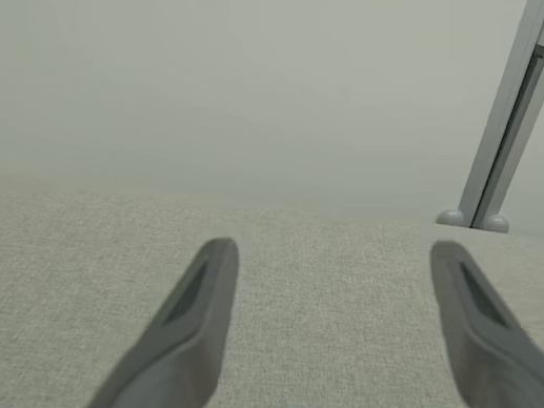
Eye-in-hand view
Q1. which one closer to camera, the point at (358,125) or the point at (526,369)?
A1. point at (526,369)

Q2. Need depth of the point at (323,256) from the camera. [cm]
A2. 36.4

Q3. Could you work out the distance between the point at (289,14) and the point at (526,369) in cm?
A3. 61.8

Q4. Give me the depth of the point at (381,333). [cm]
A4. 29.1

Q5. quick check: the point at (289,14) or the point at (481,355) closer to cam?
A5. point at (481,355)

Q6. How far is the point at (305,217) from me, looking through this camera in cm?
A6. 42.3

